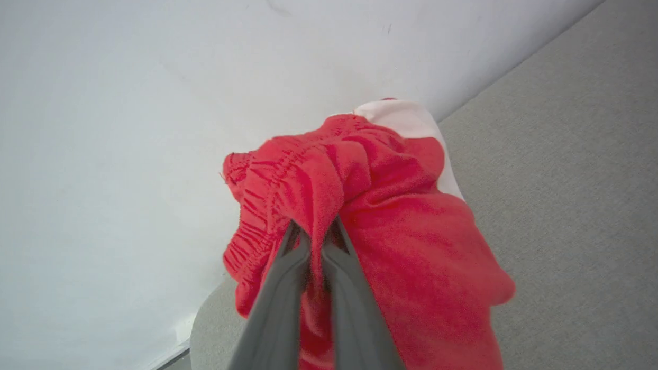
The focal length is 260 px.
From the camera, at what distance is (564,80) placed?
356mm

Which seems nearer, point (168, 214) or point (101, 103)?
point (101, 103)

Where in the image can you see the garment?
(390, 232)

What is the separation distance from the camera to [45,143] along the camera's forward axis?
0.872ft

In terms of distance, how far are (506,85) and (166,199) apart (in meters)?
0.540

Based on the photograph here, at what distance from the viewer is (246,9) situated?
26.9 centimetres

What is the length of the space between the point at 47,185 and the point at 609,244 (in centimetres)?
62.6

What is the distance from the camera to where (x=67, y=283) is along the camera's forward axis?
1.366ft

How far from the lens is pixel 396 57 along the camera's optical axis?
1.275ft

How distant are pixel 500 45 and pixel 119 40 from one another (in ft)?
1.818

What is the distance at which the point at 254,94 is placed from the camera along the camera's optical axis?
0.336 m

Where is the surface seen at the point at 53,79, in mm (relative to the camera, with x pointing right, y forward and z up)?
(-265, 234, 102)

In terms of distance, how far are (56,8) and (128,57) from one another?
0.201ft

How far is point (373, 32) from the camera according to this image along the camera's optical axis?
13.61 inches

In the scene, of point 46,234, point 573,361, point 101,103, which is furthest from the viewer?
point 46,234

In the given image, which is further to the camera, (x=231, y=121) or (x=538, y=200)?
(x=231, y=121)

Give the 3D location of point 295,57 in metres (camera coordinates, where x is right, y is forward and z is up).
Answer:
(-0.042, 0.326, 0.158)

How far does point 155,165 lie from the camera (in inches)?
13.56
